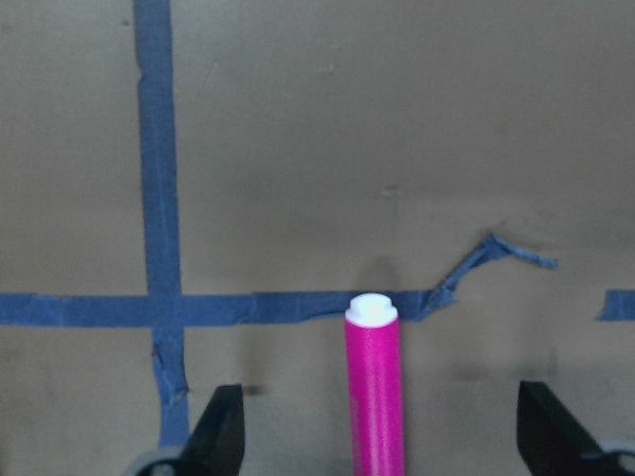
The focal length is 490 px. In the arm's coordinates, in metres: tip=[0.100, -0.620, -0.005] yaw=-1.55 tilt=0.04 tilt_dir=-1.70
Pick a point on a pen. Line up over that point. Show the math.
Pen: at (373, 392)
Going straight down, the gripper lands at: (379, 402)
Error right in the image ≈ -0.004 m
Error up in the image ≈ 0.010 m
Image right, in the arm's axes = (cos(yaw), sin(yaw)) = (cos(-1.55), sin(-1.55)) = (0.021, -1.000)
Image up, in the arm's axes = (-sin(yaw), cos(yaw)) = (1.000, 0.021)
Move = error right * image right + error up * image up = -0.004 * (0.021, -1.000) + 0.010 * (1.000, 0.021) = (0.010, 0.004) m
Target = tip + move = (0.100, -0.620) + (0.010, 0.004) = (0.110, -0.616) m
Length of the move = sqrt(0.010^2 + 0.004^2) = 0.011 m
Lined up to begin with (within 0.02 m)? 0.011 < 0.02, so yes
